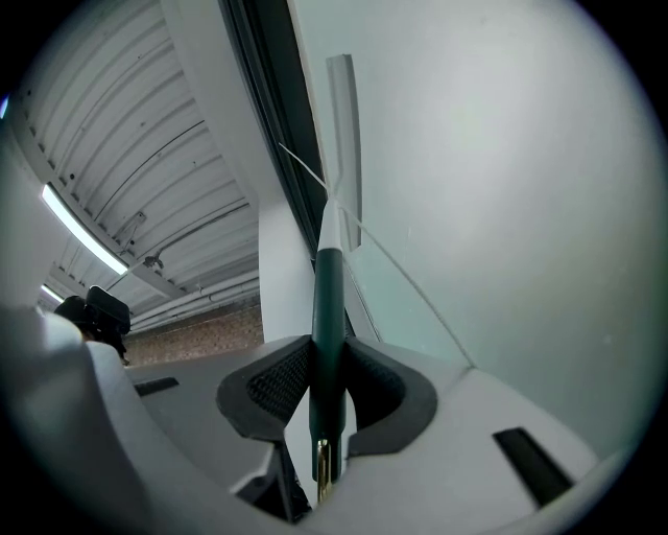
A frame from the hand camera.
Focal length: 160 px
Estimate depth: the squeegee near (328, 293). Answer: About 10.7 cm.
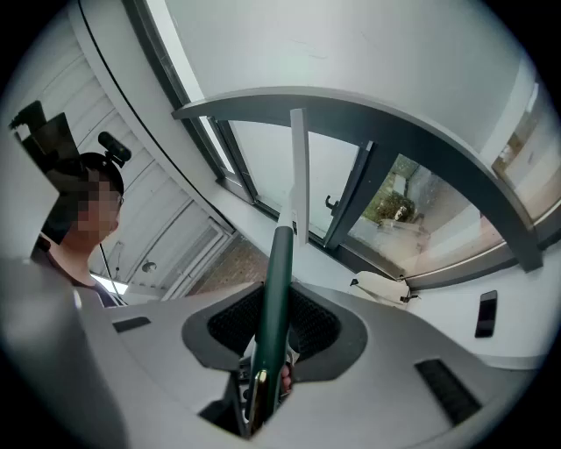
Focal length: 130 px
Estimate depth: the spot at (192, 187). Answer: About 149.0 cm.
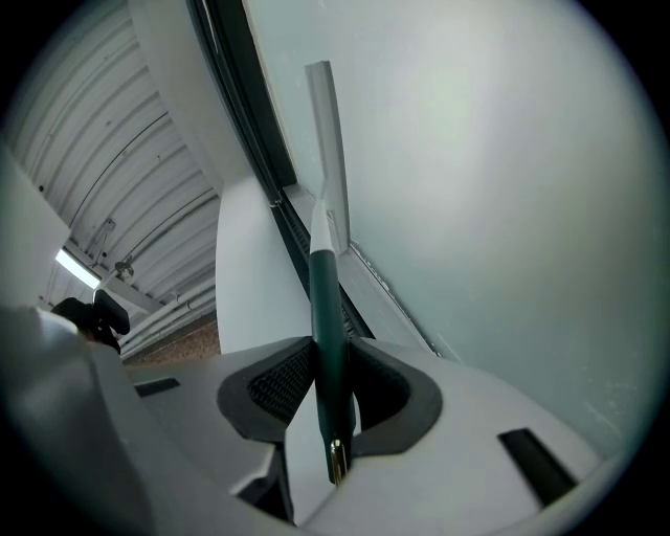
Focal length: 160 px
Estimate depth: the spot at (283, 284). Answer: About 37.0 cm.
